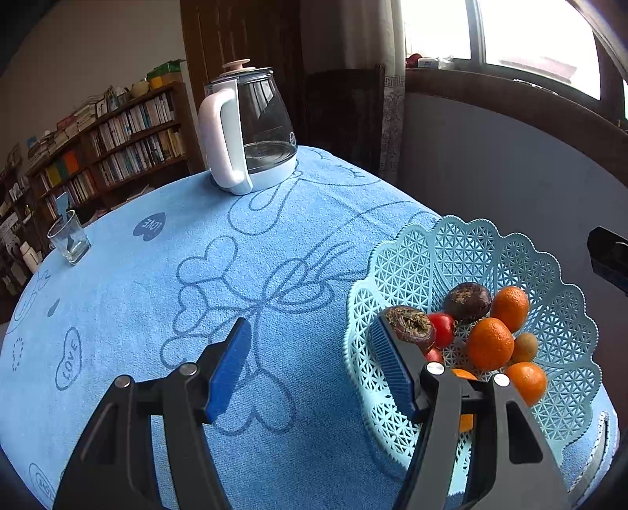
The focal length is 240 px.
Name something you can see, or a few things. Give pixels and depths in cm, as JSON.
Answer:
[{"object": "dark fruit", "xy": [409, 327], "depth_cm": 12.5}, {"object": "pale blue lattice plastic basket", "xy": [439, 250], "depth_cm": 18.7}, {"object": "kettle", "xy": [251, 130], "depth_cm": 30.5}, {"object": "blue towel-covered tabletop", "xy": [118, 298], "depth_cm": 21.0}]

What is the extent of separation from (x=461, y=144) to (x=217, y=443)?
928 millimetres

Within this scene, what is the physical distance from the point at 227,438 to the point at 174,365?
76mm

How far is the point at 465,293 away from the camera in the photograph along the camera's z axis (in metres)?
0.160

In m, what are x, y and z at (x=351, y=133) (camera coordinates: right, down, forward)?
(0.187, -0.586, 1.010)

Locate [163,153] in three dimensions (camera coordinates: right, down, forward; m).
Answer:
(-1.024, -0.723, 1.325)

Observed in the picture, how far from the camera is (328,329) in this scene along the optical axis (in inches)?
7.11

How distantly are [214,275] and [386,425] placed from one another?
0.200 m

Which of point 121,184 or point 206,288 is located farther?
point 121,184

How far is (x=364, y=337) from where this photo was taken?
0.454 ft

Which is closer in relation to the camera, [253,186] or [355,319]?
[355,319]

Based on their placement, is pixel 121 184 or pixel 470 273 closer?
pixel 470 273

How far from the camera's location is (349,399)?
0.139m

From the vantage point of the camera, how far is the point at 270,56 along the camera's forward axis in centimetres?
122.7

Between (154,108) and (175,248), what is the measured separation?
1.551 metres

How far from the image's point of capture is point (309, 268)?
0.228 meters

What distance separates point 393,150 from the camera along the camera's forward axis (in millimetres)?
943

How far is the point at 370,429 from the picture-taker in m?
0.085
